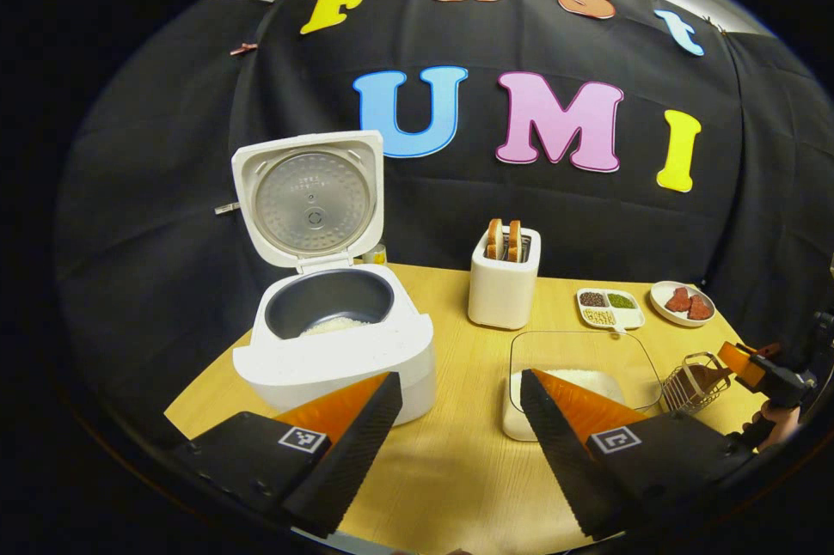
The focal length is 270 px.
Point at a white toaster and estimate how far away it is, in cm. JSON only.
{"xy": [505, 289], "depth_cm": 46.5}
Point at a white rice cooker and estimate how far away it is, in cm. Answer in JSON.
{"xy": [334, 357], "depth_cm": 21.5}
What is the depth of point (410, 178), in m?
0.700
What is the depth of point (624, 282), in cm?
66.3
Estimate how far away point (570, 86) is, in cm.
53.9
